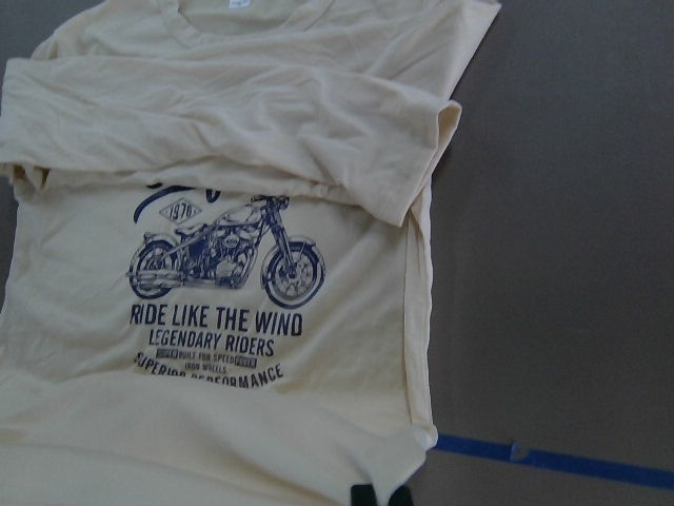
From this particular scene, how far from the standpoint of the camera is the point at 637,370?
0.294 m

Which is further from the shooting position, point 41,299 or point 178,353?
point 41,299

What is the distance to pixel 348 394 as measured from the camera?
13.32 inches

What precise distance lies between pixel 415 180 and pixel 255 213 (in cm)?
12.8

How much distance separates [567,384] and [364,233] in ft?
0.543

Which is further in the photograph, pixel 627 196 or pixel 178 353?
pixel 178 353

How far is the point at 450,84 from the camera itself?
1.182 feet

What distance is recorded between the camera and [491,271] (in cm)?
32.9

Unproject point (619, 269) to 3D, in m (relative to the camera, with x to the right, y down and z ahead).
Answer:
(0.178, 0.011, 0.307)

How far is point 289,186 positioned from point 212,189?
6.9 cm

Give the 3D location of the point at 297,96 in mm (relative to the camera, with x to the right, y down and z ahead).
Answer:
(-33, -124, 389)

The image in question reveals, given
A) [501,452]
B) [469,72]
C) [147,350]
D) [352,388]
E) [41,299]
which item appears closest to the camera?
[501,452]

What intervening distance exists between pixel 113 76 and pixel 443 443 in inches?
16.65

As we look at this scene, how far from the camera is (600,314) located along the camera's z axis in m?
0.305

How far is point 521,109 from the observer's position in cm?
34.6

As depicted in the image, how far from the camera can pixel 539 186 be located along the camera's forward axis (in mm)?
331

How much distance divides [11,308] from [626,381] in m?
0.493

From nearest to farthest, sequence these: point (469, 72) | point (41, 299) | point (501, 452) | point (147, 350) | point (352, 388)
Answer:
point (501, 452), point (352, 388), point (469, 72), point (147, 350), point (41, 299)

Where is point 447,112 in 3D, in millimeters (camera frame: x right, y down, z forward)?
(79, -101, 354)

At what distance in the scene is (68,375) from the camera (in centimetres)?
40.4

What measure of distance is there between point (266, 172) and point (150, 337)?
0.162m

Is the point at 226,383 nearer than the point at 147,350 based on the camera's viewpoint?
Yes

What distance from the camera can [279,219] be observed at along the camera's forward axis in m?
0.378
